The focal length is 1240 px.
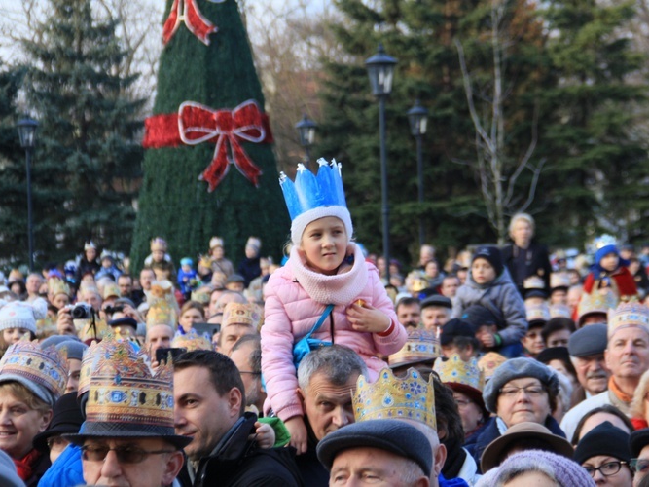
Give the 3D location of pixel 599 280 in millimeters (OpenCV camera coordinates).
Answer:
(2502, 340, 11238)

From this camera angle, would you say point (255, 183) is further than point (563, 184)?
No

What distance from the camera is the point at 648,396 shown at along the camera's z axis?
6.51 metres

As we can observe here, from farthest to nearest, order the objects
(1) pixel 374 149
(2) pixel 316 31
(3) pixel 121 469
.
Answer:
(2) pixel 316 31
(1) pixel 374 149
(3) pixel 121 469

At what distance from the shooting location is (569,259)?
25740mm

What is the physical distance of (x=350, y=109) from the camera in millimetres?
36807

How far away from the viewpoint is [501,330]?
9957 mm

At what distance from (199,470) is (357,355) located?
0.92 m

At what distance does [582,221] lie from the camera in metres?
35.7

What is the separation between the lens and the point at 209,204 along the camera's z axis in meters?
26.5

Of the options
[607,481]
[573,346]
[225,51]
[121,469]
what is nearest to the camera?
[121,469]

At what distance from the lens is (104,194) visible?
36461 mm

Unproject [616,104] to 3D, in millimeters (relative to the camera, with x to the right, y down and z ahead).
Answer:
(8525, -4049, 36118)

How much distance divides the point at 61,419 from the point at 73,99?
32.1 metres

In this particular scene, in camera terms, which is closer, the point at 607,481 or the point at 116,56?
the point at 607,481

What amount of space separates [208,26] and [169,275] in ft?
28.7

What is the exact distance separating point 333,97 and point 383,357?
2998cm

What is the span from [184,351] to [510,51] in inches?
1251

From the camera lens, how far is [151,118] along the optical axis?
89.5 ft

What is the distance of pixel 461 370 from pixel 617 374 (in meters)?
0.98

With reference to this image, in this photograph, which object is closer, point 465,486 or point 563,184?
point 465,486

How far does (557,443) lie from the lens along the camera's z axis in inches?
221

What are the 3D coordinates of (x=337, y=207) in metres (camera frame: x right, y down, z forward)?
(0.06, -0.17, 6.00)
